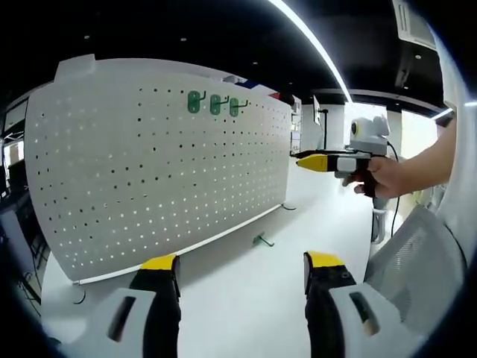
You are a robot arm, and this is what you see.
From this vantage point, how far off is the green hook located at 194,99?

0.262 m

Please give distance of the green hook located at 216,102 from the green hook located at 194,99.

0.051 m

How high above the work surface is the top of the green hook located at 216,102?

0.332 m

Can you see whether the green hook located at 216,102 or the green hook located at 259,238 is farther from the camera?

The green hook located at 259,238

